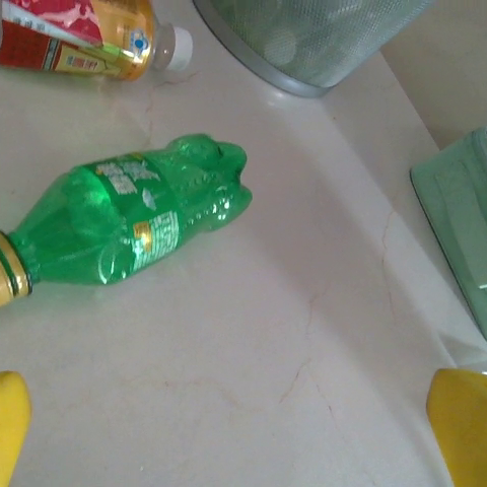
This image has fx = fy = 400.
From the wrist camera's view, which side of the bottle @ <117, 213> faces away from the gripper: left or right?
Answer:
Left
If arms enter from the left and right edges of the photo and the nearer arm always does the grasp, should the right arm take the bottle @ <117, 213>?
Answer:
No
